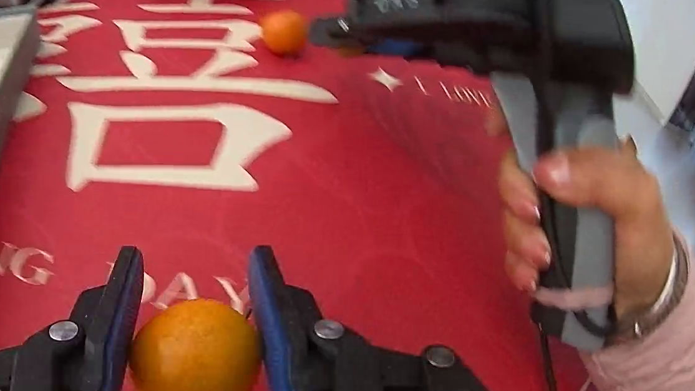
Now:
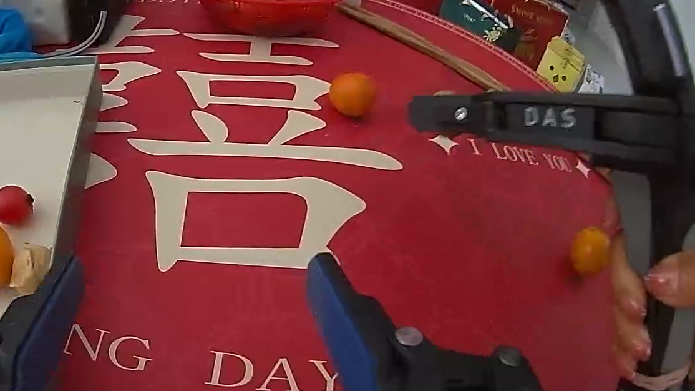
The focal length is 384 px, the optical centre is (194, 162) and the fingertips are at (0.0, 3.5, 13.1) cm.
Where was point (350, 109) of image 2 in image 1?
[280, 46]
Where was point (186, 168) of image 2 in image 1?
[110, 101]
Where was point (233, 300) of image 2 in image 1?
[139, 217]
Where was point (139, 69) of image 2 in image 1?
[81, 22]
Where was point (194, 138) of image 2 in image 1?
[122, 75]
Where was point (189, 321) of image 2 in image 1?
[93, 236]
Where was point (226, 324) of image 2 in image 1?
[129, 239]
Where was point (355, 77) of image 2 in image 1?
[286, 17]
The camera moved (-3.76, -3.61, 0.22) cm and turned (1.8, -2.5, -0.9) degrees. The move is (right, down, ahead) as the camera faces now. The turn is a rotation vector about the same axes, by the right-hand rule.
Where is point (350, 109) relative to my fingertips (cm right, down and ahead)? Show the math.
Match in image 1: (280, 46)
Lens distortion: too large to triangulate
Depth ~ 25.6 cm
Right of the camera ~ 11.1 cm
Down from the camera ~ -3.8 cm
From the fingertips = (right, down, depth) - fingertips = (11.1, -3.8, 25.6) - (0.0, 3.5, 13.1) = (11.1, -7.3, 12.5) cm
Between the fingers? no
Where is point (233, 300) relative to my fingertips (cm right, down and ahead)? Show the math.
Match in image 1: (139, 217)
Lens distortion: small
With the camera's turn undone = (139, 217) rotated by (-1.8, 2.5, 0.9) degrees = (155, 228)
Disparity in x = 155 - 233 = -78 px
Pixels from centre = 155 - 194 = -39 px
Depth = (focal length * move right - pixels from centre * move ahead) / disparity = (384 * (-3.76) - (-39) * 0.22) / (-78) = (-1443.84 - (-8.58)) / (-78) = -1435.26 / (-78) = 18.4 cm
Right of the camera ~ 2.0 cm
Down from the camera ~ 6.9 cm
From the fingertips = (right, down, depth) - fingertips = (2.0, 6.9, 18.4) - (0.0, 3.5, 13.1) = (2.0, 3.4, 5.3) cm
Between the fingers? no
